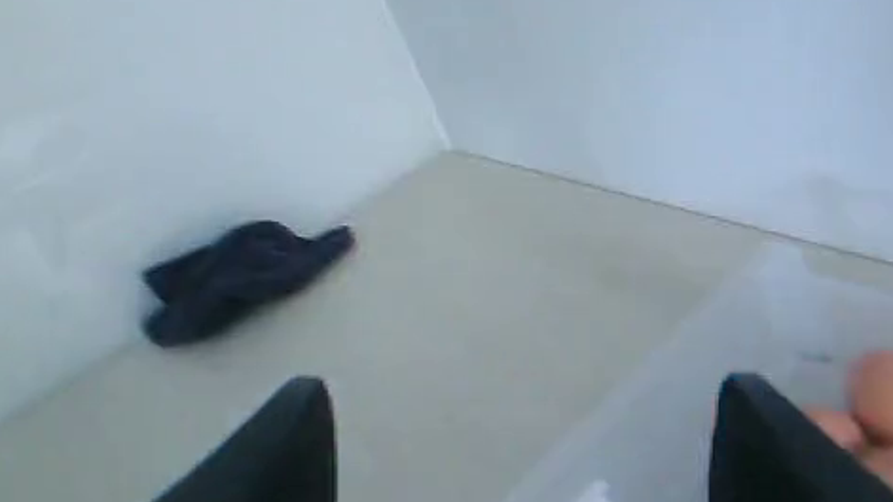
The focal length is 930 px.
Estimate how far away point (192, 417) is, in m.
0.73
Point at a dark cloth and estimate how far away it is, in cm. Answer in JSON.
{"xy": [260, 262], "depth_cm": 86.3}
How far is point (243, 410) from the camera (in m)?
0.70
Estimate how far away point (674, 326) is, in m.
0.60
